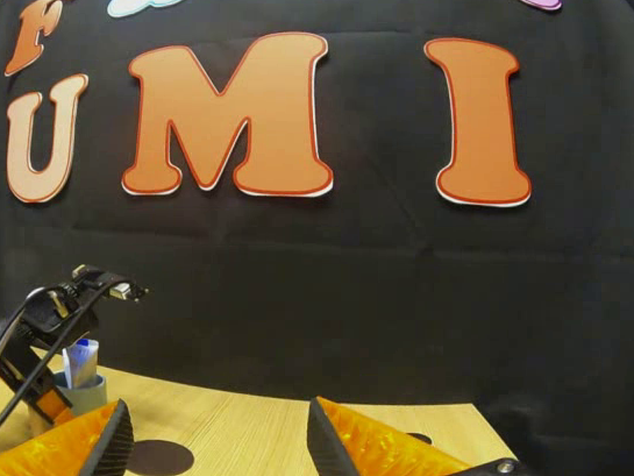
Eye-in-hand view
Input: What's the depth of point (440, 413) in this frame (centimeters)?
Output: 51.4
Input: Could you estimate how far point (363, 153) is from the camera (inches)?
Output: 19.9
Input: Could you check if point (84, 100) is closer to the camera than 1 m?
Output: Yes.
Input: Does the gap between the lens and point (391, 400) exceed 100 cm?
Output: No.
